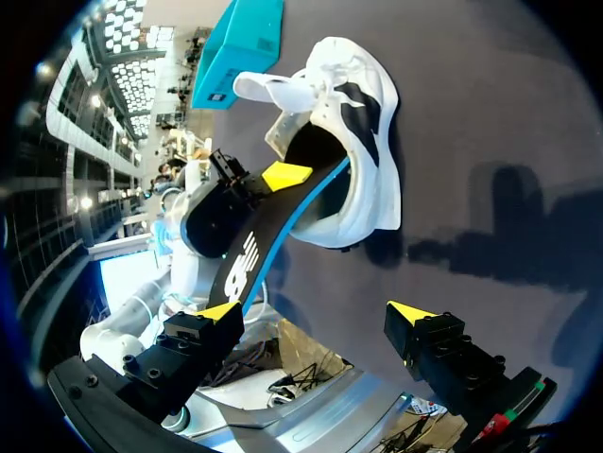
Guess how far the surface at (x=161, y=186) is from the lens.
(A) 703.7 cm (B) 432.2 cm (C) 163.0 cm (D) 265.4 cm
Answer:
D
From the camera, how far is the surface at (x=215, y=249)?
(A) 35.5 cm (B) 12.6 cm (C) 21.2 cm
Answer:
C
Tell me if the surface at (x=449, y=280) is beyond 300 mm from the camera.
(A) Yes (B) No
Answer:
B
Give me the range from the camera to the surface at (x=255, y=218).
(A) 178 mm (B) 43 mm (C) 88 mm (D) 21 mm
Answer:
A
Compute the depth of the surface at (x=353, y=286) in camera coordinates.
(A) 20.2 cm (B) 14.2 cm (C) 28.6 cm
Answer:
C
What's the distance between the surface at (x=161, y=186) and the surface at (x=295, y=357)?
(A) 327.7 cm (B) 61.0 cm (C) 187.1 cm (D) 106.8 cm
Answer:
A
